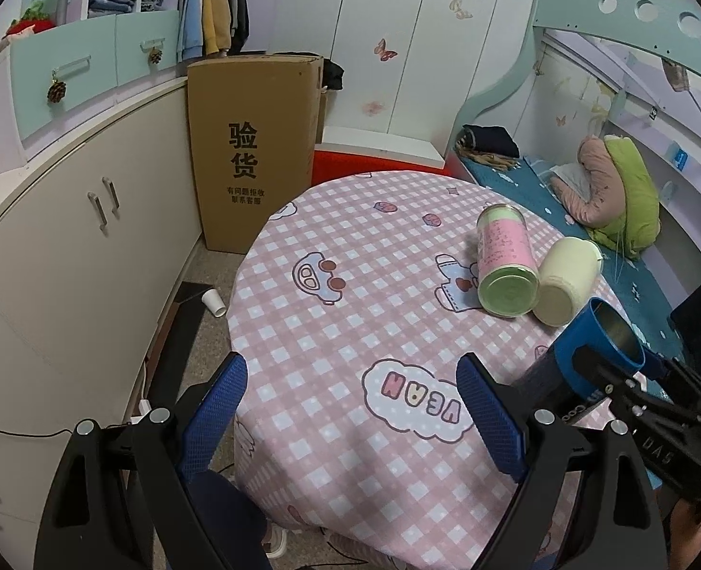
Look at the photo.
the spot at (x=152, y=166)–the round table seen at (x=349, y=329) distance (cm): 84.5
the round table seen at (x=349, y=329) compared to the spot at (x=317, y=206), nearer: round table seen at (x=349, y=329)
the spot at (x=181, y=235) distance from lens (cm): 101.0
